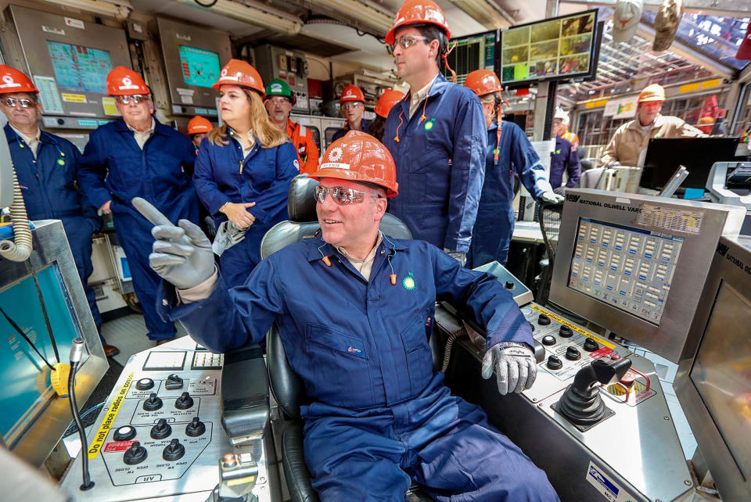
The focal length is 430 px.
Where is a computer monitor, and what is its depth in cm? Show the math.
Location: (686, 157)
Edges: (641, 171), (737, 145)
Size in pixels = sqrt((737 - 641)**2 + (171 - 145)**2) = 99 px
Physical size ~ 44.9 cm
Depth = focal length * physical size / size in pixels = 430 * 44.9 / 99 = 195.0 cm
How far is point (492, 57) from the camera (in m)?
2.902
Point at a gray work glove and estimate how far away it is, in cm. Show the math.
Location: (177, 249)
Edges: (138, 197), (203, 281)
Size in pixels = sqrt((203 - 138)**2 + (281 - 197)**2) = 106 px
Physical size ~ 23.5 cm
Depth = focal length * physical size / size in pixels = 430 * 23.5 / 106 = 95.3 cm
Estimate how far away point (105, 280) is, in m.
2.814
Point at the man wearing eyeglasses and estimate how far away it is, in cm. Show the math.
Location: (140, 174)
Edges: (123, 66), (159, 343)
Size in pixels = sqrt((159 - 123)**2 + (343 - 66)**2) = 279 px
Physical size ~ 144.0 cm
Depth = focal length * physical size / size in pixels = 430 * 144.0 / 279 = 221.9 cm
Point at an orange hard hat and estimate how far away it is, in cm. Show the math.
Location: (359, 162)
Edges: (324, 153), (396, 171)
Size in pixels = sqrt((396 - 324)**2 + (171 - 153)**2) = 74 px
Physical size ~ 21.4 cm
Depth = focal length * physical size / size in pixels = 430 * 21.4 / 74 = 124.4 cm
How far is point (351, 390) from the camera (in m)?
1.153
